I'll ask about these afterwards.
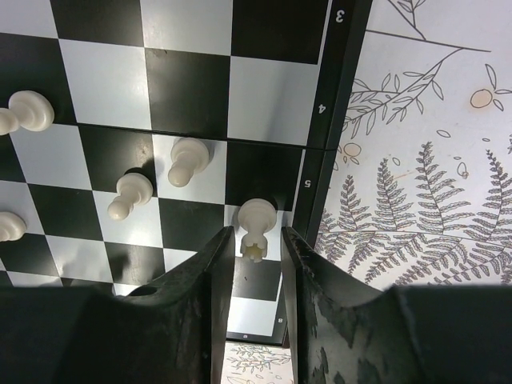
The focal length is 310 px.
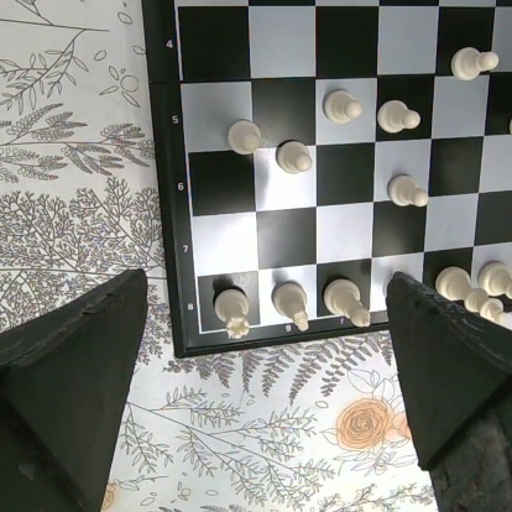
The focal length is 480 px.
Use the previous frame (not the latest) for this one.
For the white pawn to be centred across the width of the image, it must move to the right.
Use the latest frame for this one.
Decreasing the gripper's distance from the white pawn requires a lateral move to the right.
